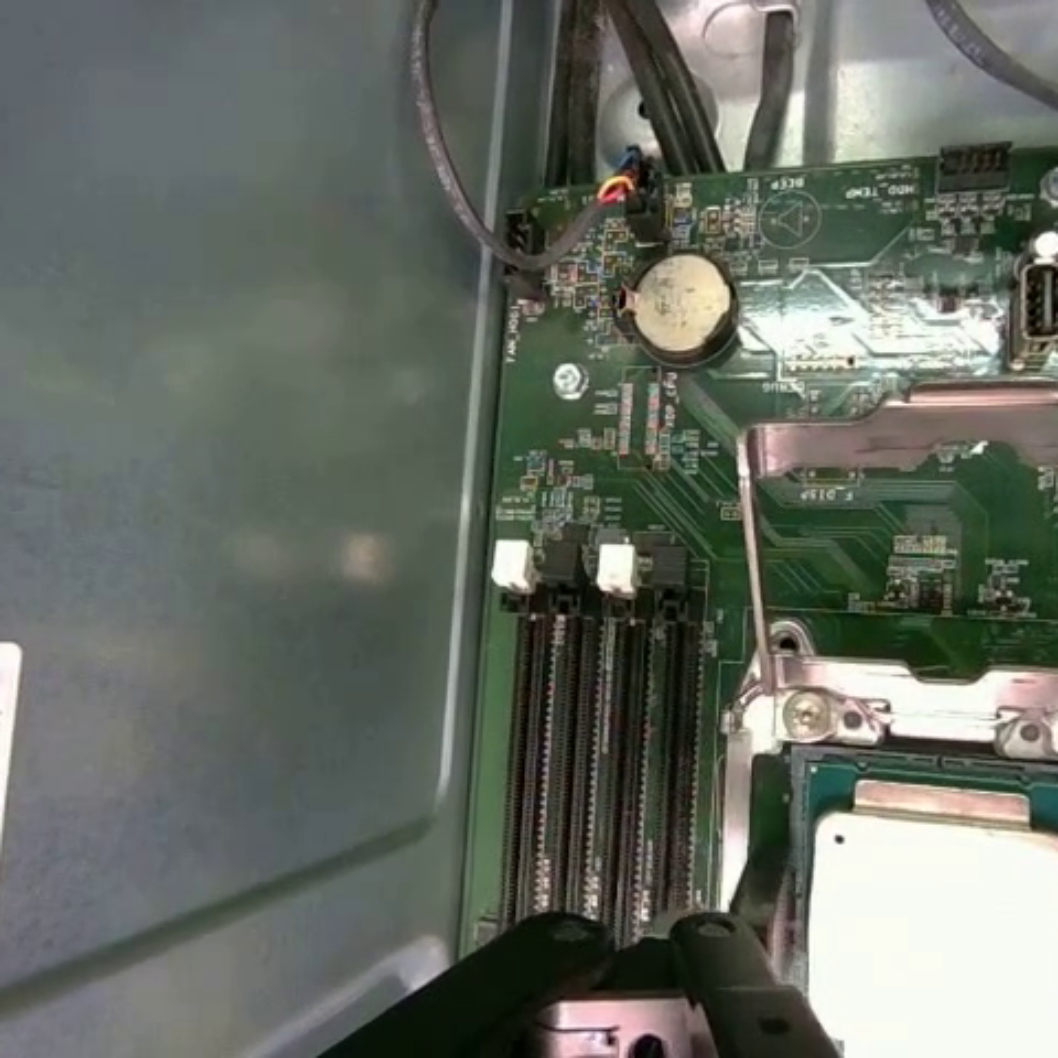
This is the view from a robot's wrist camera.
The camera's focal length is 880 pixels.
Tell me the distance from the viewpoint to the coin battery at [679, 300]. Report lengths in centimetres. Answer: Around 16.7 centimetres.
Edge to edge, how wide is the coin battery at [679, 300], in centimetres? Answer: About 2.3 centimetres, judging by the image.
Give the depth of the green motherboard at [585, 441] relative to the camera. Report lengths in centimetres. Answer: I'd say 17.5 centimetres.
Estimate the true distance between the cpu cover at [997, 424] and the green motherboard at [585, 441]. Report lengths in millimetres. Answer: Approximately 76 millimetres.
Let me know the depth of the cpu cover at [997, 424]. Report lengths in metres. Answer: The depth is 0.142 metres.
